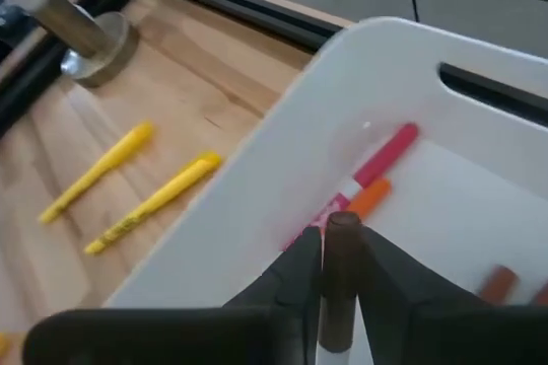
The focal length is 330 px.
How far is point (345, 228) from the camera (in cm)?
9.0
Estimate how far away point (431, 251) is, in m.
0.16
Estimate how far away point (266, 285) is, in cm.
6.6
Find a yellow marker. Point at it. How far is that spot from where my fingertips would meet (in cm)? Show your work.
Where the fingertips would meet: pixel (340, 241), depth ≈ 10.9 cm
Yellow marker: pixel (138, 136), depth ≈ 28.9 cm
Ahead = object depth - fingertip depth = 28.9 - 10.9 = 18.0 cm
Right of the fingertips ≈ -16.0 cm
Down from the fingertips ≈ -6.1 cm
Distance = sqrt(ahead^2 + right^2 + down^2) = sqrt(18.0^2 + (-16.0)^2 + (-6.1)^2) = 24.8 cm
